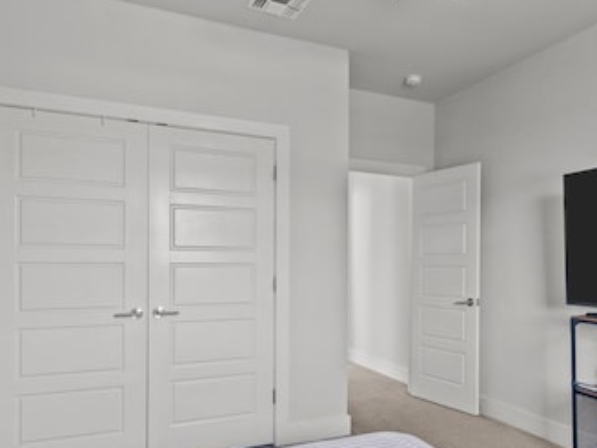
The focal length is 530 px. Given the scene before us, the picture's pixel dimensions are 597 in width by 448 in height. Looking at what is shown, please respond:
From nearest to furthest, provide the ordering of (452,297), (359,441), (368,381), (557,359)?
(359,441) < (557,359) < (452,297) < (368,381)

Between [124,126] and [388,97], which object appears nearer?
[124,126]

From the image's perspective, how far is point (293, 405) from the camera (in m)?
3.62

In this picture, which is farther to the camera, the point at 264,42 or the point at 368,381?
the point at 368,381

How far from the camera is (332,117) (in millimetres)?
3845

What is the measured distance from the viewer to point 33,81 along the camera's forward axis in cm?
328

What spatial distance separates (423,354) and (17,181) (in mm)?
3316

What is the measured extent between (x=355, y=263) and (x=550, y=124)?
359 centimetres

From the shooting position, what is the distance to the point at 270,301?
364 centimetres

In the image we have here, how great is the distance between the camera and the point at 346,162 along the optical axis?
3.86 meters

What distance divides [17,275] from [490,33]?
3204 millimetres

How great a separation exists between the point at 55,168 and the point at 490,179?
9.88 feet

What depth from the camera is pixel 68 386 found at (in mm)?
3230

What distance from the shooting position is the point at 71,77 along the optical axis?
3.35 metres

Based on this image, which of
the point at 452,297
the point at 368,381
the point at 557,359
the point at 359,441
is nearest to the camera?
the point at 359,441

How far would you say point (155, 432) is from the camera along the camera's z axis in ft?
11.0

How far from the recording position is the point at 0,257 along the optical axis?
3173 mm

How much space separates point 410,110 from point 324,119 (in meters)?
1.37

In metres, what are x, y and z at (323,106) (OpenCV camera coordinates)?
(0.20, -0.82, 3.83)

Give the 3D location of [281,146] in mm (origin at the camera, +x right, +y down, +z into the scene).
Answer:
(-91, -516, 3709)

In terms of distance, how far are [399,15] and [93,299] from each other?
8.20 feet

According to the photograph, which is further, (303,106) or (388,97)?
(388,97)

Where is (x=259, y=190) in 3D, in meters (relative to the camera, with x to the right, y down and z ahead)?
(-0.24, -0.22, 3.67)
